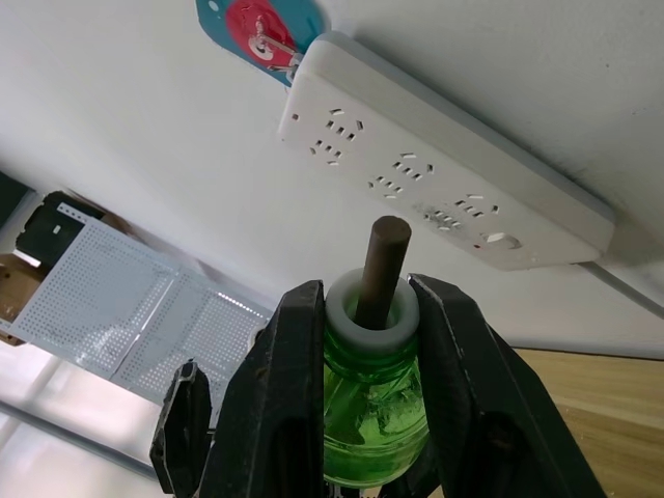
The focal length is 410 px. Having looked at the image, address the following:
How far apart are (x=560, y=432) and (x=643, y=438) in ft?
0.97

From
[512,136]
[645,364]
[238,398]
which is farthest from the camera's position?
[645,364]

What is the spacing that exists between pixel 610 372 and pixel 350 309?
1.073 feet

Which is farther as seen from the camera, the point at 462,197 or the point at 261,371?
the point at 462,197

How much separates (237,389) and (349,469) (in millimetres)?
53

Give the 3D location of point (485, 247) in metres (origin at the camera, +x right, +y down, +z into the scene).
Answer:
(0.081, -0.001, 0.215)

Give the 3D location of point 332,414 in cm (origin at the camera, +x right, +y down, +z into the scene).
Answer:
(0.0, 3.8, 9.4)

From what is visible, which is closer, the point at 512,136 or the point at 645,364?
the point at 512,136

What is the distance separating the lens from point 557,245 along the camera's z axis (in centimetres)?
18.1

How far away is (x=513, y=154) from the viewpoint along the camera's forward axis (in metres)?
0.16

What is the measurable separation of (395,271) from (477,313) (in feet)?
0.06

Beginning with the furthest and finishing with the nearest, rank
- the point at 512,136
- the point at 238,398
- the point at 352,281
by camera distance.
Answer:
the point at 512,136 → the point at 352,281 → the point at 238,398

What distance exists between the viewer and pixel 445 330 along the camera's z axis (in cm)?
7.4

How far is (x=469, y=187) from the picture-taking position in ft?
0.56

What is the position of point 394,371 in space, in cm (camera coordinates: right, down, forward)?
(1.4, 2.7, 8.9)

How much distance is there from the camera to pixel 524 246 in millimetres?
195

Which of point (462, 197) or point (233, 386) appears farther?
point (462, 197)

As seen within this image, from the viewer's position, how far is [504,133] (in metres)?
0.17

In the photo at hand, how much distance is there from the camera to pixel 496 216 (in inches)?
7.11

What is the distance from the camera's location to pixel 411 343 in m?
0.09

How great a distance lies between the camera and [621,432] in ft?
0.95

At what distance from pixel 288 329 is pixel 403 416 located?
1.60 inches

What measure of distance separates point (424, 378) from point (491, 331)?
0.02 meters
